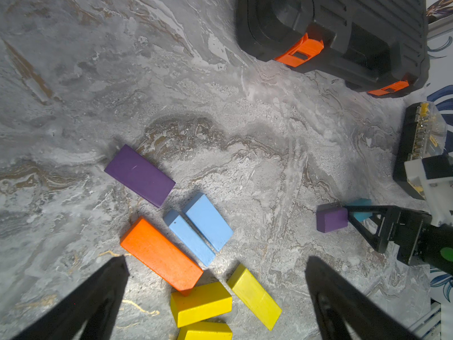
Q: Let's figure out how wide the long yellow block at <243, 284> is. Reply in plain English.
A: The width of the long yellow block at <243, 284> is 2.9 cm.
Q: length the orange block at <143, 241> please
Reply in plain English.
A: At full length, the orange block at <143, 241> measures close to 8.9 cm.
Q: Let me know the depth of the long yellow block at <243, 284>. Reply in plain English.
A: The range from the camera to the long yellow block at <243, 284> is 23.1 cm.
